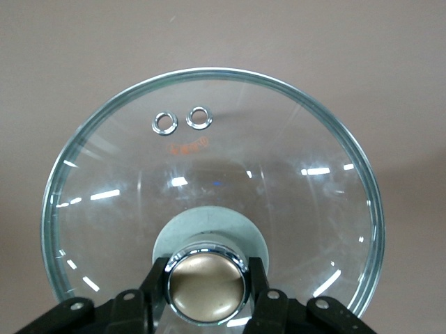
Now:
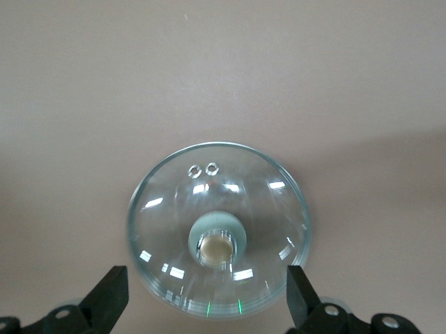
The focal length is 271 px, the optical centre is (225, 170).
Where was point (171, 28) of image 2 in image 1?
[154, 28]
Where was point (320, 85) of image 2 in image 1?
[316, 94]
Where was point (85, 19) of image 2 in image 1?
[58, 14]
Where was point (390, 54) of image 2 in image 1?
[394, 63]
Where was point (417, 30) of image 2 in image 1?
[425, 37]
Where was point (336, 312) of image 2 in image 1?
on the gripper
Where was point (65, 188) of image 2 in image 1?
[38, 199]
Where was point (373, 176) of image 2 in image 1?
hidden
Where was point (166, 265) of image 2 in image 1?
hidden
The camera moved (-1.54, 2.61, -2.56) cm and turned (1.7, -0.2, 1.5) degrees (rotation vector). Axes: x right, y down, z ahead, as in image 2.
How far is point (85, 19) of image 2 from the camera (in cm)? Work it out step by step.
Same point in image 1: (58, 14)
Lens distortion: small
Without the rotation = (58, 14) rotated by (-1.7, 0.2, -1.5) degrees = (58, 29)
Parallax in x = 58 - 85 = -27 px
Pixels from centre = 58 - 225 = -167 px
Depth = (focal length * move right - pixels from centre * move ahead) / parallax = (271 * (-1.54) - (-167) * (-2.56)) / (-27) = (-417.34 - 427.52) / (-27) = -844.86 / (-27) = 31.3 cm
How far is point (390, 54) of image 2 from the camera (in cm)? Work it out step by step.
Same point in image 1: (394, 63)
Lens distortion: small
Without the rotation = (394, 63) rotated by (-1.7, 0.2, -1.5) degrees = (391, 68)
Parallax in y = 68 - 54 = 14 px
Pixels from centre = 68 - 170 = -102 px
Depth = (focal length * move down - pixels from centre * move ahead) / parallax = (271 * 2.61 - (-102) * (-2.56)) / 14 = (707.31 - 261.12) / 14 = 446.19 / 14 = 31.9 cm
